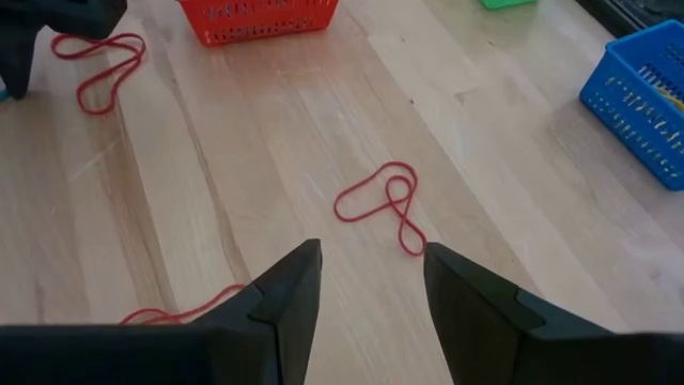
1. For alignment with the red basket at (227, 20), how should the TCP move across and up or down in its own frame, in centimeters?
left 11.1 cm / up 9.1 cm
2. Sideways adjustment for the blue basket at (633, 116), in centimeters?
right 25.1 cm
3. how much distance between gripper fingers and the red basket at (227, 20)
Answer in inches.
10.8 in
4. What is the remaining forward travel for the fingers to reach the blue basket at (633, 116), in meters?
0.221 m
